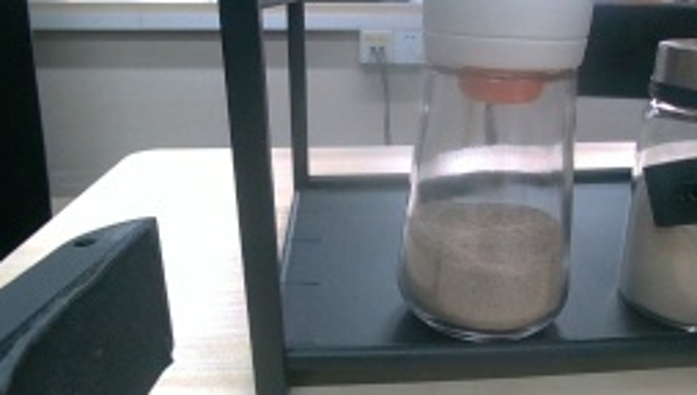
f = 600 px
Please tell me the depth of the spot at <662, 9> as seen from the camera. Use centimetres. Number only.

102.8

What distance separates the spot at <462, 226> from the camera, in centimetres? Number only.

23.4

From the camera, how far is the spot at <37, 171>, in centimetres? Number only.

135.6

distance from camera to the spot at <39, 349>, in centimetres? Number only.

6.5

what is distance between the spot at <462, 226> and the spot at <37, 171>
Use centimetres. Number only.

133.5

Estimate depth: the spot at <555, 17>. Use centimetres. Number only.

19.9

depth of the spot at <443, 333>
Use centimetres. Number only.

24.9

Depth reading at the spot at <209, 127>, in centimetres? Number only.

169.3

